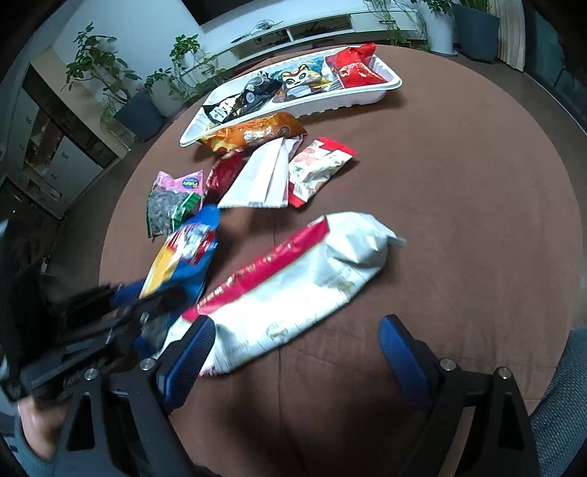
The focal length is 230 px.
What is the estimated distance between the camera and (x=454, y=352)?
87 millimetres

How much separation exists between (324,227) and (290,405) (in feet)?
0.339

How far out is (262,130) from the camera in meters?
0.205

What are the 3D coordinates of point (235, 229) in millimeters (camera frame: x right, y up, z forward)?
(-47, 8, 182)

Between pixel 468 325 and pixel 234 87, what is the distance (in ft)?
1.479

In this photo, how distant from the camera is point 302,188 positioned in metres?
0.171

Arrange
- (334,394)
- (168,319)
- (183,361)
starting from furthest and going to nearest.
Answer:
1. (168,319)
2. (334,394)
3. (183,361)

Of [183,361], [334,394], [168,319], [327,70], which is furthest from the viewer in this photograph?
[327,70]

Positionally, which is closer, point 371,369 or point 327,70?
point 371,369

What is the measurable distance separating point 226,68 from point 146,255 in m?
1.991

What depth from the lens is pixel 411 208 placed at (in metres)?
0.136

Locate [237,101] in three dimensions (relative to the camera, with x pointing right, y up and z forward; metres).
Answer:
(-0.071, 0.177, 0.250)

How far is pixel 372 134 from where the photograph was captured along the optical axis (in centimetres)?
18.1

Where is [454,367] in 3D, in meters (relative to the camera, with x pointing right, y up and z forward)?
(0.059, -0.046, 0.058)

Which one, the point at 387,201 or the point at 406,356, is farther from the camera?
the point at 387,201

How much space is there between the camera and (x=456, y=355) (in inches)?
3.38

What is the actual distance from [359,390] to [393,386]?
18mm

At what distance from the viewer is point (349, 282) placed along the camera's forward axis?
0.119m

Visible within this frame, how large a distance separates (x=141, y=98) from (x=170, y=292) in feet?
7.925

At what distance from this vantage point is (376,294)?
0.120m

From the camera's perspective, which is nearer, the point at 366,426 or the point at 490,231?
the point at 366,426

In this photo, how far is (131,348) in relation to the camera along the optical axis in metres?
0.107

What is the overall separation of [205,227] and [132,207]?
245 mm
